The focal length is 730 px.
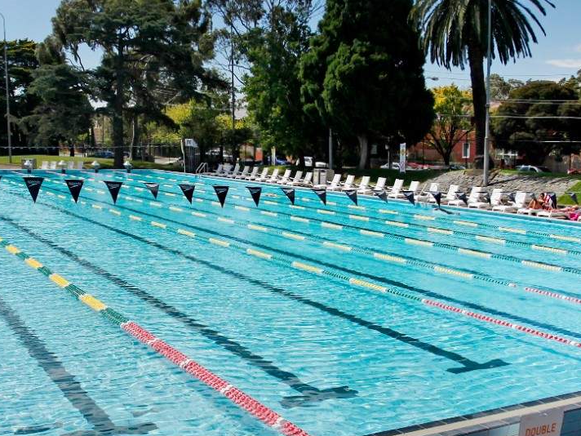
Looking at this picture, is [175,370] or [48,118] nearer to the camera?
[175,370]

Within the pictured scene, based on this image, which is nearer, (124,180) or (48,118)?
(124,180)

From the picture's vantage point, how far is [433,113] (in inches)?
1467

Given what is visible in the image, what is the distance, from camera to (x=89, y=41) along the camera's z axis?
46350 millimetres

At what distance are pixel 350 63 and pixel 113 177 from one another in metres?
14.0

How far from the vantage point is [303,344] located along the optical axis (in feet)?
30.1

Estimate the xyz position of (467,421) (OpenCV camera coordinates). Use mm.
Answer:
(1272, 1490, 5352)

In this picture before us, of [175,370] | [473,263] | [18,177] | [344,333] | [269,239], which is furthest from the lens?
[18,177]

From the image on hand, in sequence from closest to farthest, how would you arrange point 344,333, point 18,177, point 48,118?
point 344,333 < point 18,177 < point 48,118

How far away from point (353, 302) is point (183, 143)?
36243 mm

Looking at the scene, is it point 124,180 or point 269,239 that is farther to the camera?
point 124,180

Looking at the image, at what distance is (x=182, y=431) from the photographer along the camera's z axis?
6.31m

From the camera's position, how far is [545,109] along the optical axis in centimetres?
5485

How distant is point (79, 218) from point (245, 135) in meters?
31.8

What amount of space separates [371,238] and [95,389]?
40.0 feet

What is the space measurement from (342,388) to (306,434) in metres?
1.31

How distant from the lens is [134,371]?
25.5 ft

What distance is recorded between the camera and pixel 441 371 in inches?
323

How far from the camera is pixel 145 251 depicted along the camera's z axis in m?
15.8

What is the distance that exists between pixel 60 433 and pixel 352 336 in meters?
4.42

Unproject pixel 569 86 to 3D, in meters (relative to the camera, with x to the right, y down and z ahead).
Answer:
(20.32, -9.51, 55.89)

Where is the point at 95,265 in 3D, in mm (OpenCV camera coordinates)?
(-3794, 926, 13789)

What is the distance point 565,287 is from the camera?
12778mm
